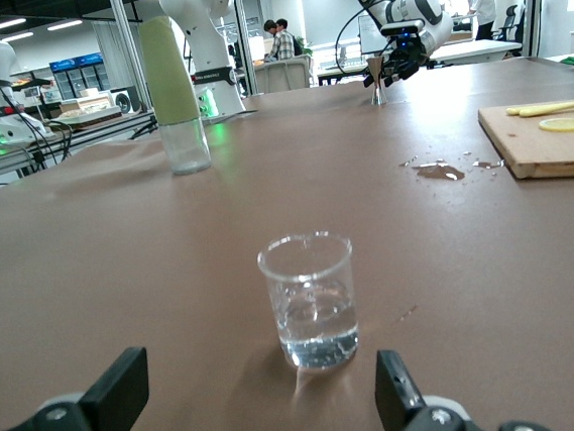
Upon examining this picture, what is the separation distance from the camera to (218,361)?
222 millimetres

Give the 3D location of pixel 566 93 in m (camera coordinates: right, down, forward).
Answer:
(0.552, -0.241, 0.758)

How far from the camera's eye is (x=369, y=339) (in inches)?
8.61

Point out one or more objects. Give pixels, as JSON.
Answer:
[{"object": "small clear glass", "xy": [309, 300]}]

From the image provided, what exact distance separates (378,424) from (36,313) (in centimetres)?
27.3

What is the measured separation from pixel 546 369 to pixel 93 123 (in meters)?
2.065

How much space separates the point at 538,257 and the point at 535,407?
0.131m

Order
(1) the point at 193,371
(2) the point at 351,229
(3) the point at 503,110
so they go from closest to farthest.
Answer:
(1) the point at 193,371 < (2) the point at 351,229 < (3) the point at 503,110

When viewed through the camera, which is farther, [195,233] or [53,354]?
[195,233]

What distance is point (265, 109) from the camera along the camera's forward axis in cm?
128.3

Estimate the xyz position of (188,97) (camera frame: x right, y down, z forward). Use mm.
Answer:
(-157, -188, 622)

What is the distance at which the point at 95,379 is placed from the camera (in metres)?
0.225

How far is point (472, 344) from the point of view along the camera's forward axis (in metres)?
0.202

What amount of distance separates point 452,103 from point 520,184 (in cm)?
53.5

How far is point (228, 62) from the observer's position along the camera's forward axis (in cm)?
117.0

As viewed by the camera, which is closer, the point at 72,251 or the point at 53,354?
the point at 53,354

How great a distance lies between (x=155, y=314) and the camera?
0.908 feet

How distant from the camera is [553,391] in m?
0.169
